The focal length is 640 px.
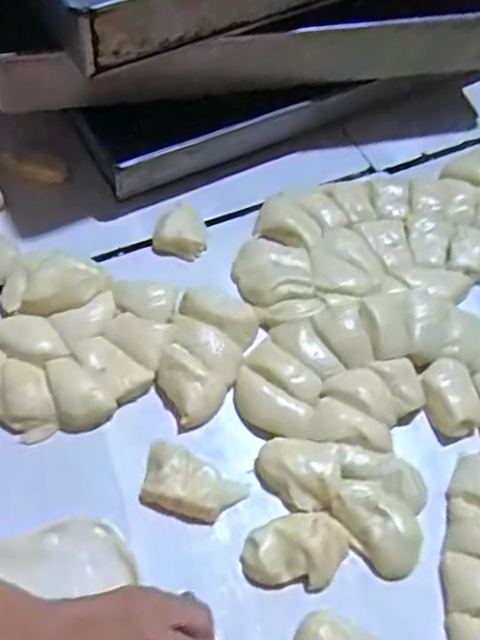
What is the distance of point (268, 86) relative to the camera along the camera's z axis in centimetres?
51.9

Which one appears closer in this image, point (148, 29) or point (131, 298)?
point (148, 29)

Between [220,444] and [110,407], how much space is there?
0.241 feet

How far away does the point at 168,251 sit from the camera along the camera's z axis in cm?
48.7

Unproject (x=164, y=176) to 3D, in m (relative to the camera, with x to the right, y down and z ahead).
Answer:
(-0.061, -0.117, 0.505)

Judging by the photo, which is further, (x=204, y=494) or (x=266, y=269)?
(x=266, y=269)

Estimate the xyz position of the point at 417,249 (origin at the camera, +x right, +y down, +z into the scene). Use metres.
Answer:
(0.135, -0.056, 0.503)

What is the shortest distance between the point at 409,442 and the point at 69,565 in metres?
0.221

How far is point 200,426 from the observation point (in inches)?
16.69

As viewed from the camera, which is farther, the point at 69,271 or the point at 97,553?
the point at 69,271

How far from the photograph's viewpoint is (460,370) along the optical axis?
45.2cm

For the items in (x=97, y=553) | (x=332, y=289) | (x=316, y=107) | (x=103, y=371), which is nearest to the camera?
(x=97, y=553)

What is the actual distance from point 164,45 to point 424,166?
0.259m

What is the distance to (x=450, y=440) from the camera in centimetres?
43.8

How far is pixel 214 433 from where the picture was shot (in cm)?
42.2

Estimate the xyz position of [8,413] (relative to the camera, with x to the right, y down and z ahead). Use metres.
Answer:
(-0.147, 0.058, 0.404)

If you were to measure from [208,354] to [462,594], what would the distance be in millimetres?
194

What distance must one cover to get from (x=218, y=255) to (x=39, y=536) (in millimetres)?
229

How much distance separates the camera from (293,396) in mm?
426

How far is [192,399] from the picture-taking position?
1.367ft

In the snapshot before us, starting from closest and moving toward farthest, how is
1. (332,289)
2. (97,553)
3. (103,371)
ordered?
(97,553) → (103,371) → (332,289)

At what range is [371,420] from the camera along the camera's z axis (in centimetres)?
42.2
